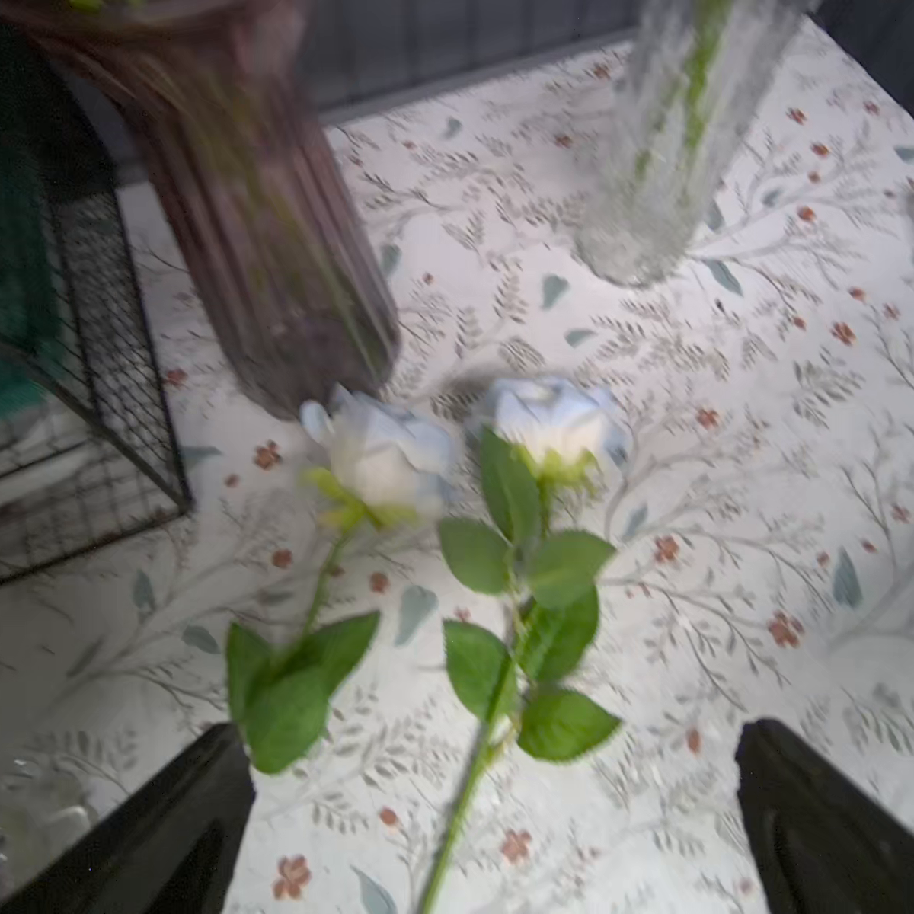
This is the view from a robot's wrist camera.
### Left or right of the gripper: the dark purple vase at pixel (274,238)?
Left.

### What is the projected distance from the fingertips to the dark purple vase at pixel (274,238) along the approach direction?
16.2 cm.

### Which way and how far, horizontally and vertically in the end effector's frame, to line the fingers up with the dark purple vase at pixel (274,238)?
8.7 cm left, then 6.8 cm up.

